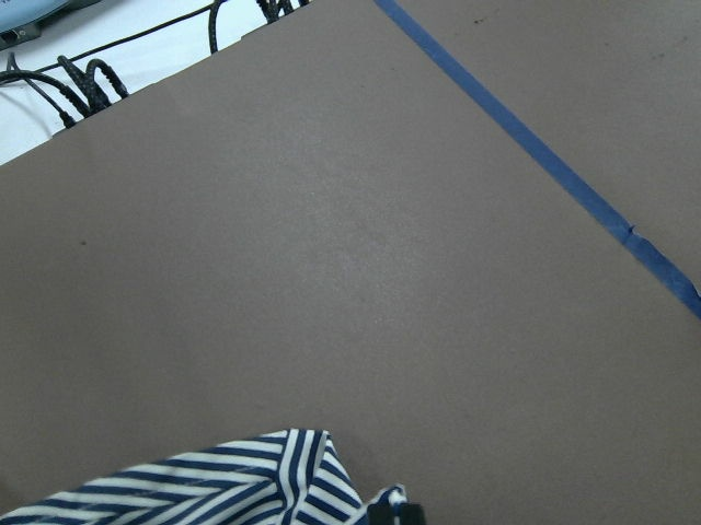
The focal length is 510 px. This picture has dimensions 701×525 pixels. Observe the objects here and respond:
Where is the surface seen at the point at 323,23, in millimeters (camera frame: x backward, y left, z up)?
(-309, 17, 145)

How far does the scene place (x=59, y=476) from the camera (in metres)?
0.205

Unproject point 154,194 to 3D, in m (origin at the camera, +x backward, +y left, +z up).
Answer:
(-0.264, 0.103, 0.035)

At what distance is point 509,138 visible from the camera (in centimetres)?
25.8

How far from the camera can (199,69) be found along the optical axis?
303 millimetres

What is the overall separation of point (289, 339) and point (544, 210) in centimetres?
13.2

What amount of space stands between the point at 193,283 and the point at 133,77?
0.889 ft

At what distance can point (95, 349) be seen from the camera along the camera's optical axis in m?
0.228

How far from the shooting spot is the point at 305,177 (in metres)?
0.260

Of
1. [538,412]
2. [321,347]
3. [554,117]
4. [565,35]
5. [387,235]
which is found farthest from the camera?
[565,35]

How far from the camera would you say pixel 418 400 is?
20.5 centimetres

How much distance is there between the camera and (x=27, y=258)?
25.3 cm

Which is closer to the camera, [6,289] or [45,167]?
[6,289]

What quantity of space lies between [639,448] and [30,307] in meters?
0.270

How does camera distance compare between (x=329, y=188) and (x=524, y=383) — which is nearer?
(x=524, y=383)

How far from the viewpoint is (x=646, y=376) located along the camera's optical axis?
200 millimetres

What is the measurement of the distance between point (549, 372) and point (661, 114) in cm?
15.1

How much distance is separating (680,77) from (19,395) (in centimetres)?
35.7

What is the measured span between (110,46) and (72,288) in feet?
0.975

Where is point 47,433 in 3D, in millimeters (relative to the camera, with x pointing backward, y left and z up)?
(-213, 128, -73)

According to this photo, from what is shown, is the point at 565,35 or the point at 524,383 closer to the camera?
the point at 524,383

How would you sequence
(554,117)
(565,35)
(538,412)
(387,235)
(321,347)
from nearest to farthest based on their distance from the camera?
1. (538,412)
2. (321,347)
3. (387,235)
4. (554,117)
5. (565,35)

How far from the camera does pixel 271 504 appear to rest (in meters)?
0.188
